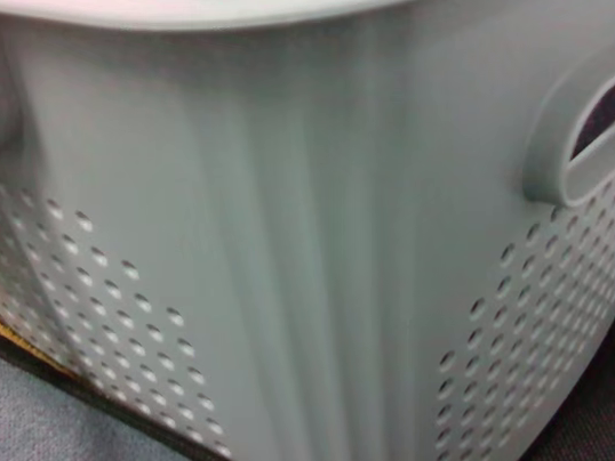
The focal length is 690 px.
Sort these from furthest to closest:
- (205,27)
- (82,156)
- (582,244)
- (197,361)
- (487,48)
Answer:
1. (582,244)
2. (197,361)
3. (82,156)
4. (487,48)
5. (205,27)

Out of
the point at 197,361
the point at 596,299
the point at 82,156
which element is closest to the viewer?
the point at 82,156

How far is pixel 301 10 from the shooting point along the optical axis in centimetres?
9.1

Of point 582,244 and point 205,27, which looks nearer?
point 205,27

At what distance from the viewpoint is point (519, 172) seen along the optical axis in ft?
0.473

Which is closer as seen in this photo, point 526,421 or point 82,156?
point 82,156

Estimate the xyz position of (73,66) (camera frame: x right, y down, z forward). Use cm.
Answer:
(-3.9, -2.7, 11.9)

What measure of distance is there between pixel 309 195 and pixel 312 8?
34 mm

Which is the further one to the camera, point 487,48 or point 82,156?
point 82,156

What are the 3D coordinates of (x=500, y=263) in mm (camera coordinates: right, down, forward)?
(44, 7, 158)

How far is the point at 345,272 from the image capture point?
5.08 inches

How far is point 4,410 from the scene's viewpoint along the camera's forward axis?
0.888 feet

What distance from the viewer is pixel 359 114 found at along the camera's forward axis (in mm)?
108

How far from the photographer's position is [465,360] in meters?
0.169

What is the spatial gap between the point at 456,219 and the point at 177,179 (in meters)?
0.054

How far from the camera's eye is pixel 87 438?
255mm

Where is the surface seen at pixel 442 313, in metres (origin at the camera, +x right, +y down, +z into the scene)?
(0.030, 0.018, 0.150)

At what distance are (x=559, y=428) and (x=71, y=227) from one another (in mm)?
183

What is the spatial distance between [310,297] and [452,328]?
0.041 meters

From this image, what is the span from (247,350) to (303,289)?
25 mm

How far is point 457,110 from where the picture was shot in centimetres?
11.9

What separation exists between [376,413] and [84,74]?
0.312 ft

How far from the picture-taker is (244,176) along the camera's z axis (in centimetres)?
11.6
